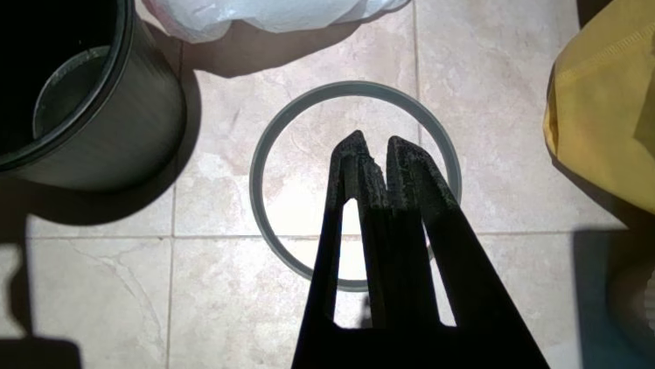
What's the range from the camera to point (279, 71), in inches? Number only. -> 28.6
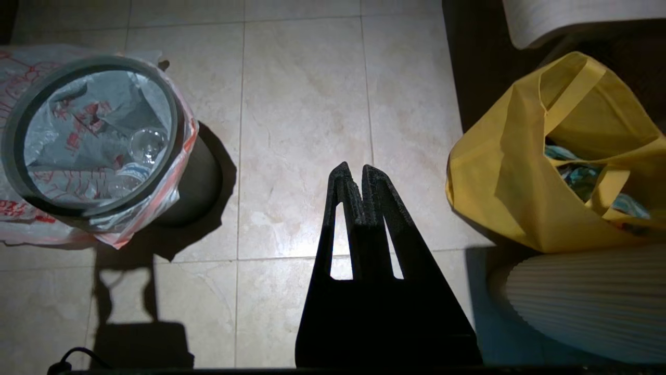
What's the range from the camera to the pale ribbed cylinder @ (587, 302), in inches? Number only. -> 15.9
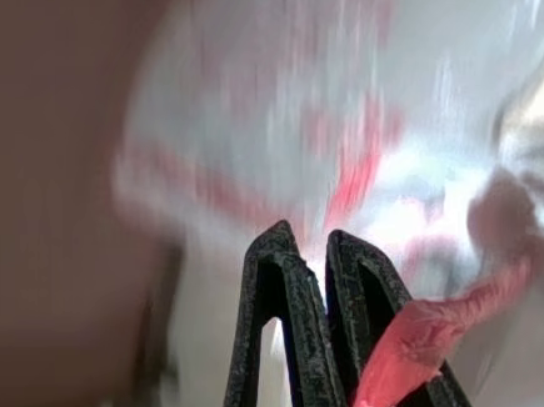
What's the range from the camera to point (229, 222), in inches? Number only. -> 33.6
